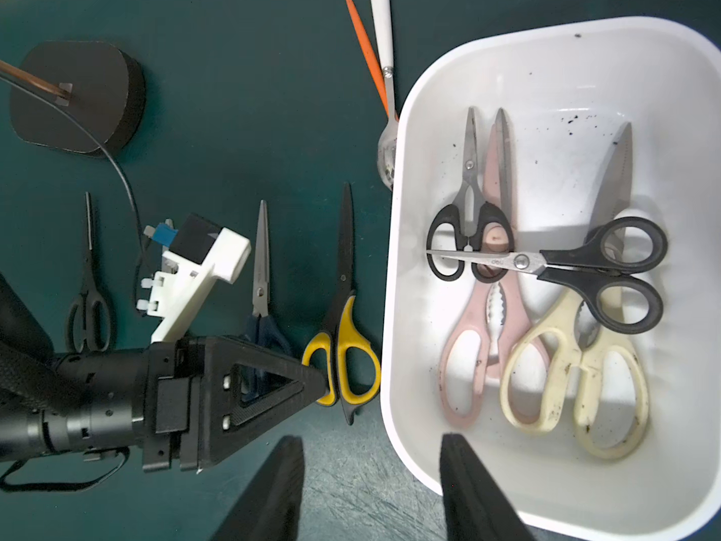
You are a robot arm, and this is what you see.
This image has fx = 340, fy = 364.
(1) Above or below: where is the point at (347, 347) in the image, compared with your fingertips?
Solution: above
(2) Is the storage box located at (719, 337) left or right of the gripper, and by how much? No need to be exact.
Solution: right by 0.16m
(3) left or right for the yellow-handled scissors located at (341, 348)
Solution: left
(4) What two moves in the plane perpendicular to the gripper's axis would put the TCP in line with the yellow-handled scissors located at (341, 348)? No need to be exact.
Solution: left by 0.02m, down by 0.09m
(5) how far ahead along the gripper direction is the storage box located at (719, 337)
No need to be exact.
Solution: around 0.07m
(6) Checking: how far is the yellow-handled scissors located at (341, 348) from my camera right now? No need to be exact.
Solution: around 0.28m
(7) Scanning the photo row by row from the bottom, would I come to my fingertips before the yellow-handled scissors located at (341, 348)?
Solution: yes
